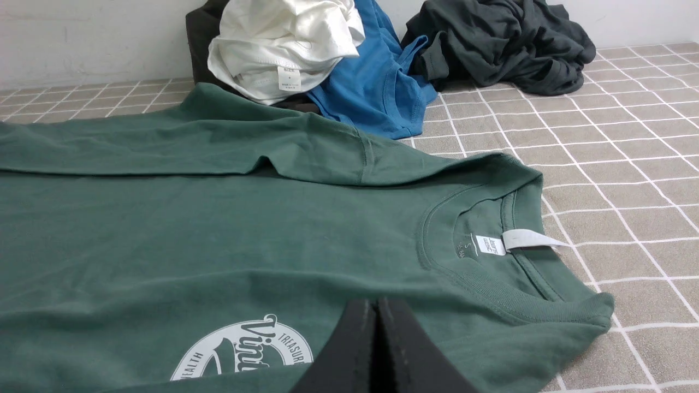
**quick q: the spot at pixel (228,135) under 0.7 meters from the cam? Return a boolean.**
True

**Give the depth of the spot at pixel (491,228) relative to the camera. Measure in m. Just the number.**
0.385

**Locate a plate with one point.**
Can't see any plate.

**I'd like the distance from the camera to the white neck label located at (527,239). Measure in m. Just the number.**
0.367

